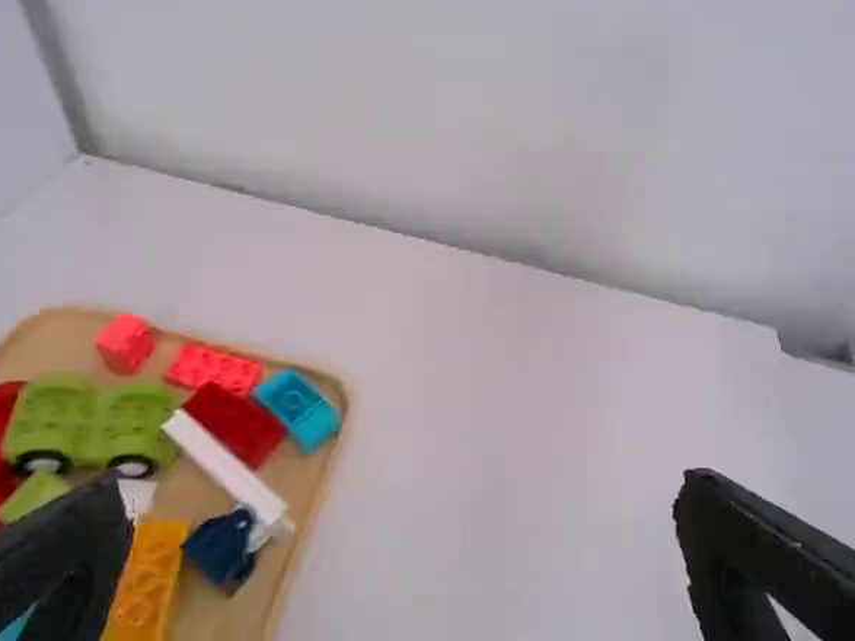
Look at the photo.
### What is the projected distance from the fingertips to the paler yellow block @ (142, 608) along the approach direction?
Around 5 in to go.

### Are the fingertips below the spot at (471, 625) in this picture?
No.

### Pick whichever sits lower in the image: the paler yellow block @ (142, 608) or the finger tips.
The paler yellow block @ (142, 608) is lower in the image.

